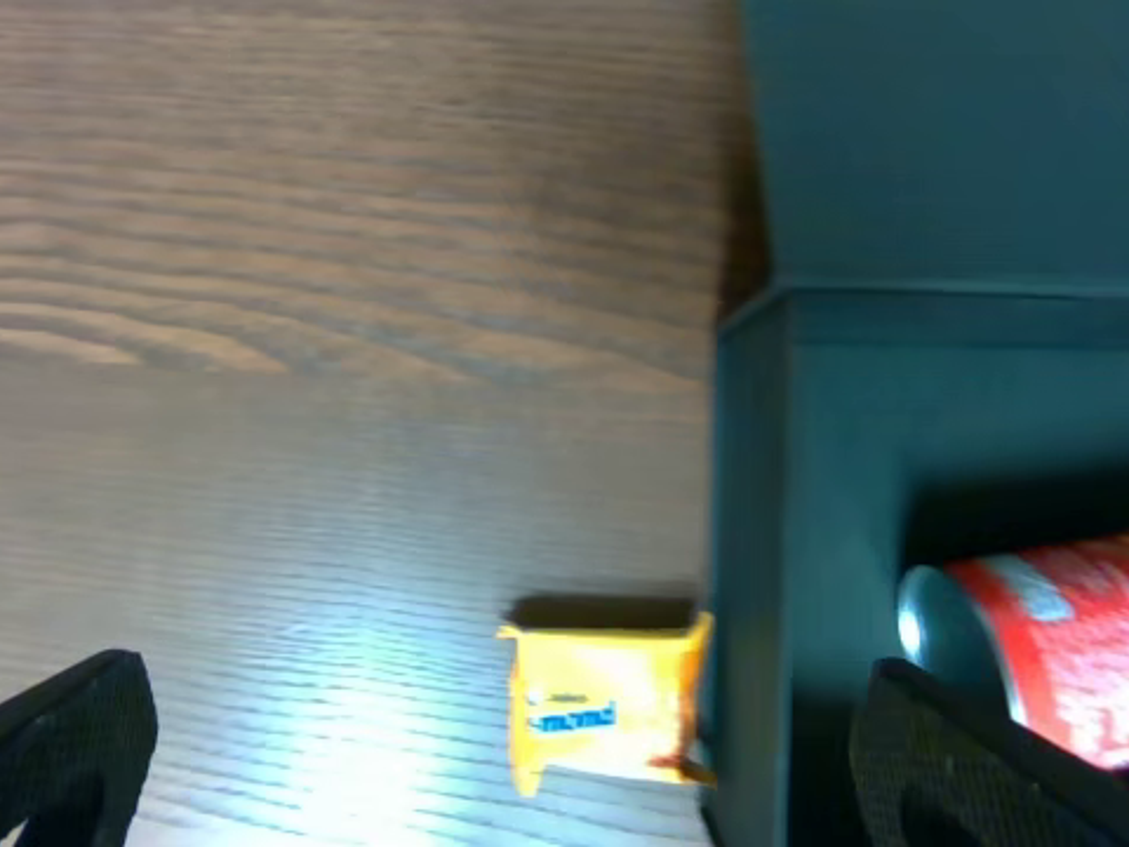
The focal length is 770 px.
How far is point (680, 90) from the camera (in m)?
0.290
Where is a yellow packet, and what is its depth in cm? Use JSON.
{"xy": [603, 683], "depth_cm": 26.1}
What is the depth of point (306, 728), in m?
0.294
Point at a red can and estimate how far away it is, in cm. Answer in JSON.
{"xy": [1085, 634], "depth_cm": 21.0}
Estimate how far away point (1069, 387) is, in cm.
27.6
